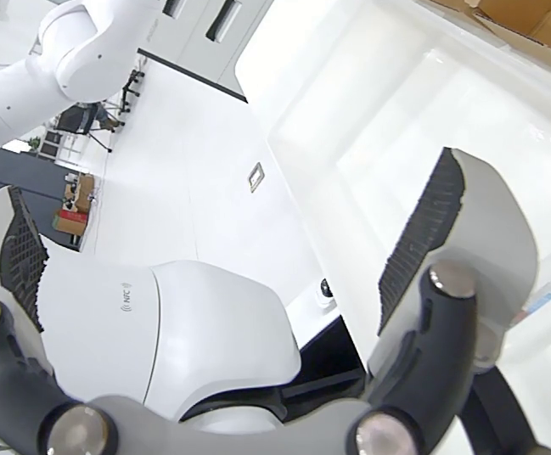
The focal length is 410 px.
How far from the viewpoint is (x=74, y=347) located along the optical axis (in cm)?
39.5

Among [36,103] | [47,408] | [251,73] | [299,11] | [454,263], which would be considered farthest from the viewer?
[251,73]

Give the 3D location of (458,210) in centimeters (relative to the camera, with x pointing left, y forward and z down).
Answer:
(-3.7, 8.6, -0.4)

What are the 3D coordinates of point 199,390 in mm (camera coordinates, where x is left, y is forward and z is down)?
(83, 444, 167)

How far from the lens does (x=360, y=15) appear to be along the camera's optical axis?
21.44 inches

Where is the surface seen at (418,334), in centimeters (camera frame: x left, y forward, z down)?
(-2.4, 7.6, 1.8)

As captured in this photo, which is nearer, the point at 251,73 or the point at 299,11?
the point at 299,11

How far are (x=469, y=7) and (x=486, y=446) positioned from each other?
345 millimetres

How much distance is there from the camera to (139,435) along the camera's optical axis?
61mm

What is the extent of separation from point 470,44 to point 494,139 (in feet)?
0.366

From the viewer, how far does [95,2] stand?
42.3cm

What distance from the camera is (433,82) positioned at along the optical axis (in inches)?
16.40

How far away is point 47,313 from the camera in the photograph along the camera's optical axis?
15.43 inches

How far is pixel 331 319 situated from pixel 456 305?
2.816 ft

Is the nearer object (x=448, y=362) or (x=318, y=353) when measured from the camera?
(x=448, y=362)

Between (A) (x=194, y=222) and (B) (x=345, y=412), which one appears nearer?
(B) (x=345, y=412)

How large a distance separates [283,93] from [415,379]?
26.54 inches

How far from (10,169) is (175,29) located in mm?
3842

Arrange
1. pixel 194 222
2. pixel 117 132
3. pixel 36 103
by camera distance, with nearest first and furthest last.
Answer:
1. pixel 36 103
2. pixel 194 222
3. pixel 117 132

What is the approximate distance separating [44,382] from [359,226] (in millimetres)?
414

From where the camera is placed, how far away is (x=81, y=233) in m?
4.120

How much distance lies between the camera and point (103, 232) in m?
4.219

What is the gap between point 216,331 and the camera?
0.480 m
